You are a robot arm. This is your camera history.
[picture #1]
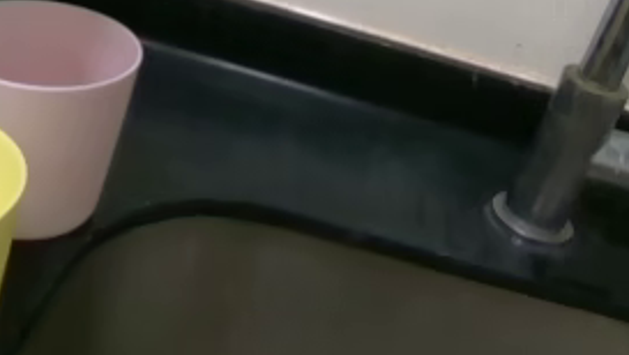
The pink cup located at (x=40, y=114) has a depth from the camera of 29.6 centimeters.
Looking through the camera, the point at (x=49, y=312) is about 32.2 centimeters away.
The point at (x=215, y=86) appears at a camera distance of 49.6 centimeters.
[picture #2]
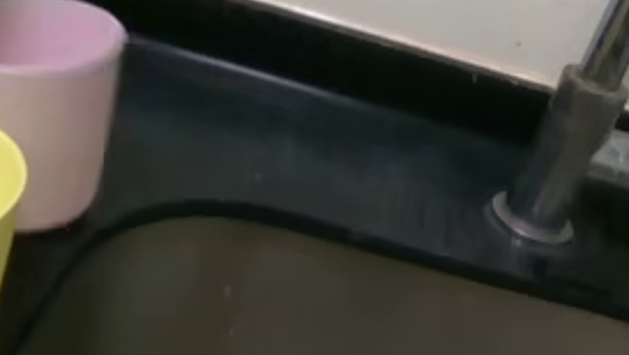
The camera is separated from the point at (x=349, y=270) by 41.5 centimeters.
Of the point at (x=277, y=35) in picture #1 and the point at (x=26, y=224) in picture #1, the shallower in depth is the point at (x=26, y=224) in picture #1.
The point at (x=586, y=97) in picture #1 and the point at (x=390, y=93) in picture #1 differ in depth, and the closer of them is the point at (x=586, y=97) in picture #1.
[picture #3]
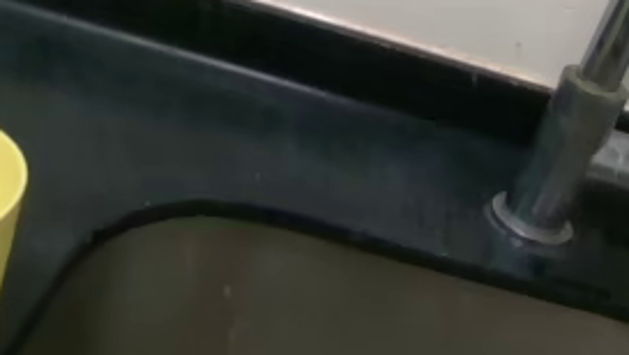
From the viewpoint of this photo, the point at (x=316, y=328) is 43.1 centimeters away.
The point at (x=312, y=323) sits 43.0 centimeters from the camera.
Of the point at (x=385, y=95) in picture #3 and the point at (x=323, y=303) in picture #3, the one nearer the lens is the point at (x=323, y=303) in picture #3.
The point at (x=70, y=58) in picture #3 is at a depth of 47.6 centimeters.
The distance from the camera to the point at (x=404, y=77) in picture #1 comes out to 51.4 centimeters.
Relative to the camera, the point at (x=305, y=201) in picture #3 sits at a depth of 41.6 centimeters.
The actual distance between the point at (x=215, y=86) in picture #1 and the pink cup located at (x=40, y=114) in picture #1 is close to 20.7 centimeters.
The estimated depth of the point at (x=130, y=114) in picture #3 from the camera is 44.2 centimeters.
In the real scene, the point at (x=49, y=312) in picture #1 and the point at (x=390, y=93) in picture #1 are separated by 27.9 centimeters, point to point.
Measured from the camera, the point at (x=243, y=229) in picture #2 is 40.2 centimeters away.
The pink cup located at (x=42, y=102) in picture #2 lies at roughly 29.8 centimeters from the camera.
